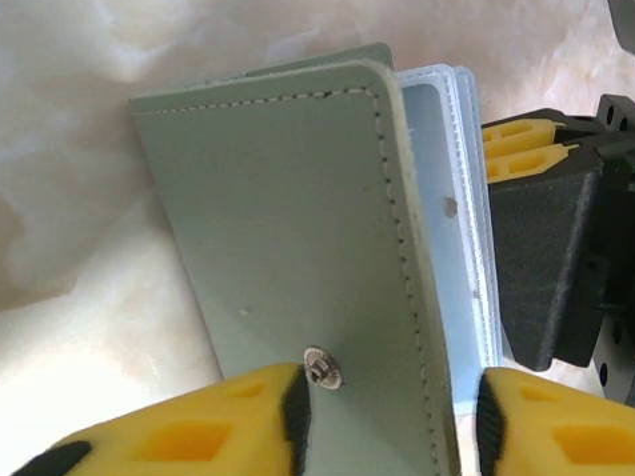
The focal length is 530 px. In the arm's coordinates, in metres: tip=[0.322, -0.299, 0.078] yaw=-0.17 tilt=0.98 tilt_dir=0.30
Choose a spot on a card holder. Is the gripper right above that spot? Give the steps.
Card holder: at (276, 235)
Going straight down, the gripper lands at: (393, 390)
Error right in the image ≈ -0.012 m
Error up in the image ≈ 0.028 m
Image right, in the arm's axes = (cos(yaw), sin(yaw)) = (cos(-0.17), sin(-0.17)) = (0.986, -0.169)
Image up, in the arm's axes = (-sin(yaw), cos(yaw)) = (0.169, 0.986)
Move = error right · image right + error up · image up = -0.012 · (0.986, -0.169) + 0.028 · (0.169, 0.986) = (-0.007, 0.030) m
New position = tip + move = (0.322, -0.299) + (-0.007, 0.030) = (0.315, -0.269) m
Length of the move = √((-0.007)² + 0.030²) = 0.031 m
Lined up (within 0.02 m)? 0.031 ≥ 0.02, so no
